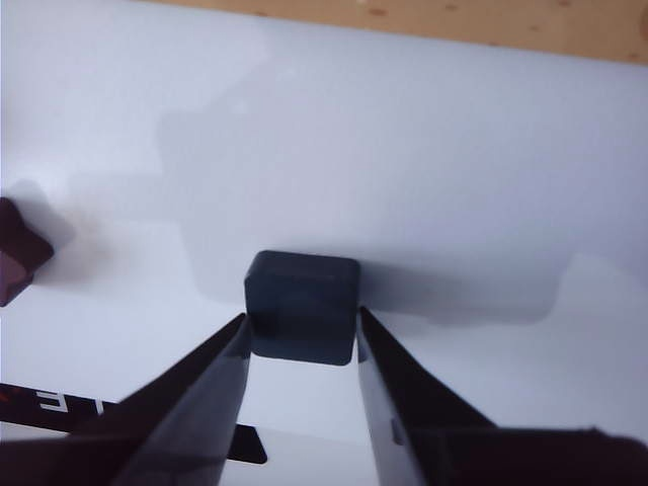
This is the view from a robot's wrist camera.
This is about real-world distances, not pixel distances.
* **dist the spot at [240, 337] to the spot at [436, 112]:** 70 millimeters
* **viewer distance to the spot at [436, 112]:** 108 millimeters
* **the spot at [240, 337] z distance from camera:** 109 millimeters
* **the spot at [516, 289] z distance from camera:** 130 millimeters
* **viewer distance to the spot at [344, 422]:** 165 millimeters
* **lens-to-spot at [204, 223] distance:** 129 millimeters
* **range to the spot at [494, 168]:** 113 millimeters
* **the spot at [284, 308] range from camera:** 120 millimeters
